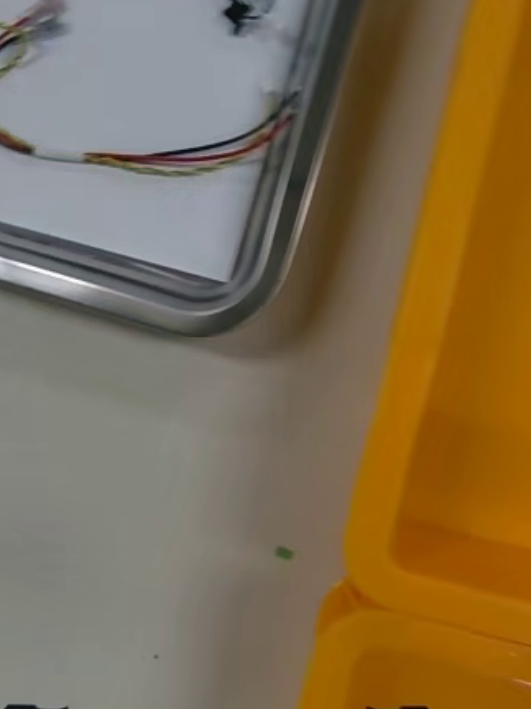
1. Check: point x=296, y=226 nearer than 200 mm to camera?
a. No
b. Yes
a.
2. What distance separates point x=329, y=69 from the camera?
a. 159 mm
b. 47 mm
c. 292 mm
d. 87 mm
c.
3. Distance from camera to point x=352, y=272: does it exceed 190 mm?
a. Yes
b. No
a.
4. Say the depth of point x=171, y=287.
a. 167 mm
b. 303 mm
b.
